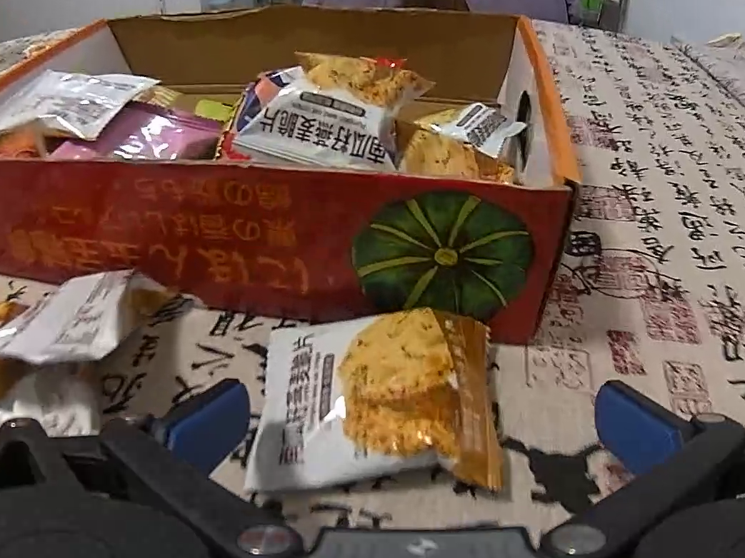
<question>i need the depth for the snack box
In m, please.</question>
<answer>0.173 metres</answer>
<question>Checking: how far is the cracker packet seen at x=388, y=392 from my camera right now, in m?</question>
<answer>0.152 metres</answer>
<question>How wide does the hand have to open to take the cracker packet seen at x=388, y=392, in m?</question>
<answer>0.074 metres</answer>
